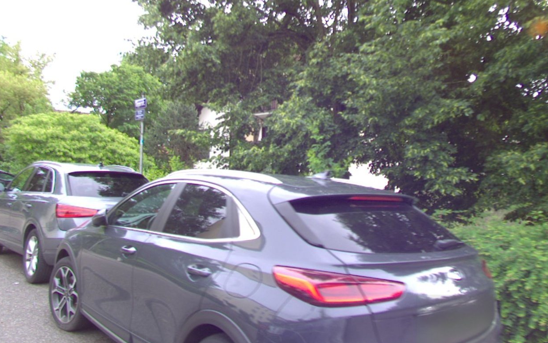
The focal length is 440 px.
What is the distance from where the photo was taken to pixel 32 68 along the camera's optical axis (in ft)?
132

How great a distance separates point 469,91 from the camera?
6.46 m

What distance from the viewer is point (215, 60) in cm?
791

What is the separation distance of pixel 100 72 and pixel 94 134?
19.2 meters

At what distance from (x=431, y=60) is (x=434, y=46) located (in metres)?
1.14

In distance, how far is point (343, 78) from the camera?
7.32m

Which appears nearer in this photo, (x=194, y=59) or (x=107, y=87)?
(x=194, y=59)

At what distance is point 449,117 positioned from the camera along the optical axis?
5.57 metres

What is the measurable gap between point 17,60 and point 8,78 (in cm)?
581

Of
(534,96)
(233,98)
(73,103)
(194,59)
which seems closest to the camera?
(534,96)

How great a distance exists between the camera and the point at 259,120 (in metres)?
8.29

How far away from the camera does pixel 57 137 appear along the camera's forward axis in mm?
20412

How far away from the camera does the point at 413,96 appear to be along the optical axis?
19.9 ft

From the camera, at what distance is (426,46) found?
18.0ft

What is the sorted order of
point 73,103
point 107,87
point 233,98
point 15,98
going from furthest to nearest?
point 73,103 → point 107,87 → point 15,98 → point 233,98

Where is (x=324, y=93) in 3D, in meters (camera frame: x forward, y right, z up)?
(7.35, 0.86, 1.28)

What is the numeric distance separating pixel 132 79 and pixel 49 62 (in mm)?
8567

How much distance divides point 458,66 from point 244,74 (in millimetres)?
5972

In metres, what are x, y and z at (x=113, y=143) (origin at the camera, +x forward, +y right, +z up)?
(21.63, -7.67, 1.31)

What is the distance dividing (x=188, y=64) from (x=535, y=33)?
5.35m

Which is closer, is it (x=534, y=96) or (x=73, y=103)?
(x=534, y=96)

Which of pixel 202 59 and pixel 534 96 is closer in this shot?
pixel 534 96

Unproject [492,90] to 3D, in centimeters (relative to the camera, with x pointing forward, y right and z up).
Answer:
(584, 298, 107)
